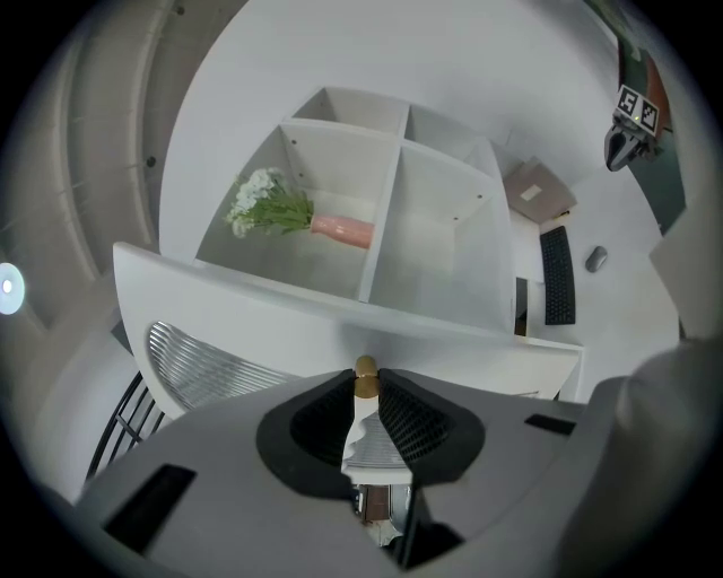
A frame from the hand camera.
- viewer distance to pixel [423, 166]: 378mm.
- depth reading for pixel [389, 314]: 253mm.
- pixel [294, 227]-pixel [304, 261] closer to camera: Pixel [294, 227].
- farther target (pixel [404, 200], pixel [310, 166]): Pixel [404, 200].
